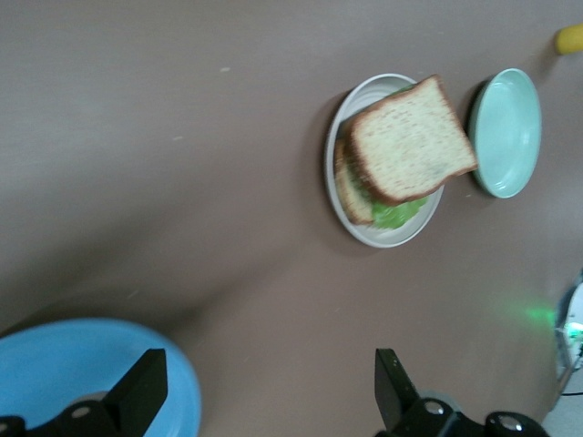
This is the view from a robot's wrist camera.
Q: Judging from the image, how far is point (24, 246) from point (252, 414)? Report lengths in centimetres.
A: Approx. 27.0 centimetres.
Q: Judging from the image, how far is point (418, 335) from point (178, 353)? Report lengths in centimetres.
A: Approx. 36.5 centimetres.
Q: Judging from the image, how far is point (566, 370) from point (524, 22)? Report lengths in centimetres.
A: Approx. 81.9 centimetres.
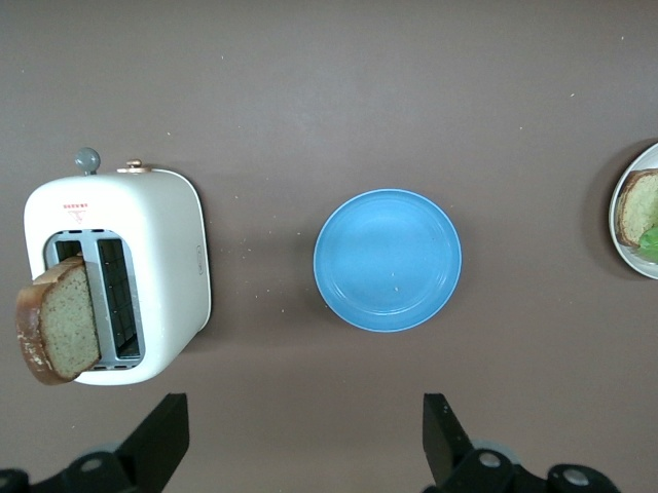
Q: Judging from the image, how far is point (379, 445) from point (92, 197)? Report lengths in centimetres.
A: Approx. 52.9 centimetres.
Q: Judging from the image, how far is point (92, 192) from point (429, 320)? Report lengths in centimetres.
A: Approx. 45.1 centimetres.
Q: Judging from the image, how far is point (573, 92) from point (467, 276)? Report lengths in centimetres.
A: Approx. 27.6 centimetres.
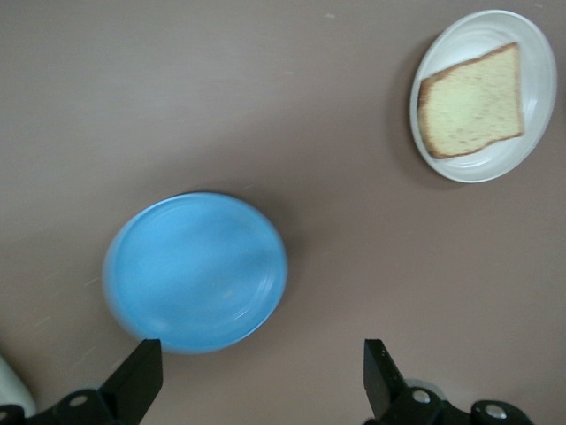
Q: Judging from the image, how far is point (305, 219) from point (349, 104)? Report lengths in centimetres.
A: Approx. 14.8 centimetres.
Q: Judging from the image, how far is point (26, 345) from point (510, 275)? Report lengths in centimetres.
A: Approx. 67.4 centimetres.
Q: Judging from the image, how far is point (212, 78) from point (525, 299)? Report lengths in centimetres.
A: Approx. 58.0 centimetres.
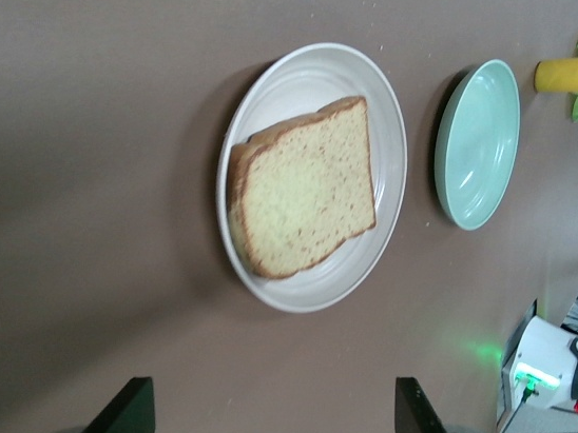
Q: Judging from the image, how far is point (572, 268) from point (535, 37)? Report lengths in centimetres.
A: Approx. 78.7 centimetres.
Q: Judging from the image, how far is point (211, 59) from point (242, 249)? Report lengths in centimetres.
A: Approx. 12.2 centimetres.
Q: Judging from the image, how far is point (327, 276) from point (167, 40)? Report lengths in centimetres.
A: Approx. 21.5 centimetres.
